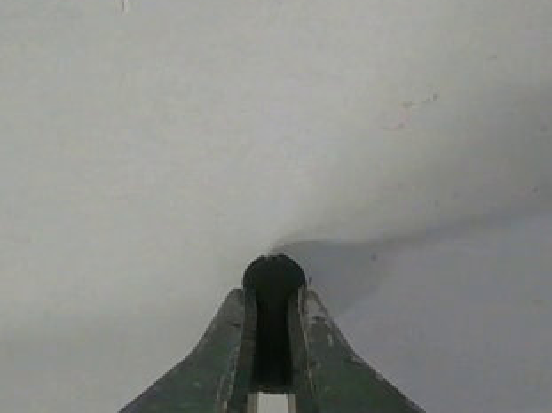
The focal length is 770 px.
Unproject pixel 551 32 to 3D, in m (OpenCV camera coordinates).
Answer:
(0.056, -0.035, 0.154)

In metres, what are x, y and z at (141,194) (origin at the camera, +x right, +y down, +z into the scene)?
(-0.026, -0.002, 0.146)

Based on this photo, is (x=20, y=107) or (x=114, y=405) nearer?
(x=20, y=107)

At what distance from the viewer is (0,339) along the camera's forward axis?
0.151 m

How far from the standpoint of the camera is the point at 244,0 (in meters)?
0.136

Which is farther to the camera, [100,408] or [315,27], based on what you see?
[100,408]

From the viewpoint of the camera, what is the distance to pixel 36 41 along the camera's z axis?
130 millimetres

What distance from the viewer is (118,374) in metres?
0.162

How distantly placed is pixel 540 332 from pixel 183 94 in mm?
108

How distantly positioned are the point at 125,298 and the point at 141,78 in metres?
0.045

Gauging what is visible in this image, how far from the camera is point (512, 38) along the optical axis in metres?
0.153

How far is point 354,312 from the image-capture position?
0.171 m

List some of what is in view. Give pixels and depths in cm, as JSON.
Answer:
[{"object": "tiny black earbud", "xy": [274, 272], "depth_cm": 15.9}]

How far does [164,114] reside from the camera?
0.141 meters

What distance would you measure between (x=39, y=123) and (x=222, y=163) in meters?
0.035

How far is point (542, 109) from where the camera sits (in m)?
0.161

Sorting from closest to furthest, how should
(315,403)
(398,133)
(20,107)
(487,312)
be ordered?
1. (315,403)
2. (20,107)
3. (398,133)
4. (487,312)
